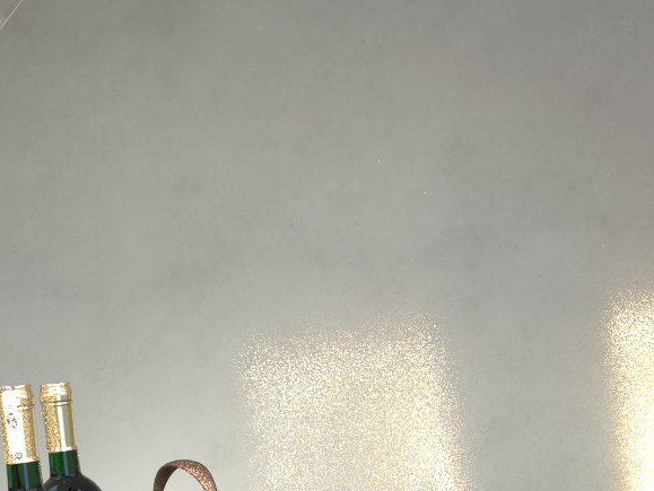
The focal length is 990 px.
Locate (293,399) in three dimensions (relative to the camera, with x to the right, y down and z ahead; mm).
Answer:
(-165, 723, 4605)

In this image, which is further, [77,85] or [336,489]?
[77,85]

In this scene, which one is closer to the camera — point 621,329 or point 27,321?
point 621,329

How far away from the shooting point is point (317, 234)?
15.4 ft

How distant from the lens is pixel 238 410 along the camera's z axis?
4626 millimetres

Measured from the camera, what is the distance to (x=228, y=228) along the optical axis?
473cm

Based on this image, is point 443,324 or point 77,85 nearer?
point 443,324

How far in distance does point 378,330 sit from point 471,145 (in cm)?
95

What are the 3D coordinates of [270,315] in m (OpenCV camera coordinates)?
(-0.27, 0.33, 4.66)

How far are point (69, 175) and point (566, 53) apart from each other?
7.89 feet

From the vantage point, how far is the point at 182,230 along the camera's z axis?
4.75 m

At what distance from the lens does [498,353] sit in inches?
179

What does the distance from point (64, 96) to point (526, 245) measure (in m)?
2.33

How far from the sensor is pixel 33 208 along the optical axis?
191 inches

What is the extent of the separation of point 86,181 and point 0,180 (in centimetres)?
45

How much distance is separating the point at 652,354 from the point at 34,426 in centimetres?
395

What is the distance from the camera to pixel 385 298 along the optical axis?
15.1 ft

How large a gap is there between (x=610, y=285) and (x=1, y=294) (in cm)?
289

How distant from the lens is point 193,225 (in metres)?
4.75

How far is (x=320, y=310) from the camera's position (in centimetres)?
464

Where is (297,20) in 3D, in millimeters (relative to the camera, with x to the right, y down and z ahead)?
(-132, -1050, 4807)
